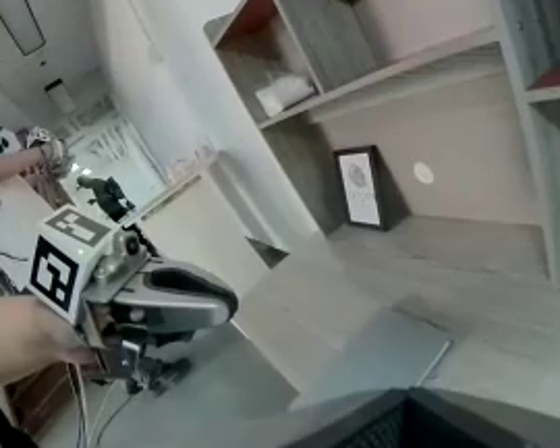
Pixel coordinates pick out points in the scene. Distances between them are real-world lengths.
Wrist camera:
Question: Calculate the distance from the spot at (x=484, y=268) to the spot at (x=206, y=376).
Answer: 142.6 centimetres

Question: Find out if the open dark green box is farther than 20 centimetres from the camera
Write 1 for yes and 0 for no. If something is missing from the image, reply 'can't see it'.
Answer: can't see it

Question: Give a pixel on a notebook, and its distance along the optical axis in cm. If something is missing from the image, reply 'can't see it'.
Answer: (x=376, y=349), 43.2 centimetres

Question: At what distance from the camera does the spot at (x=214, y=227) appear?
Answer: 129.0 centimetres

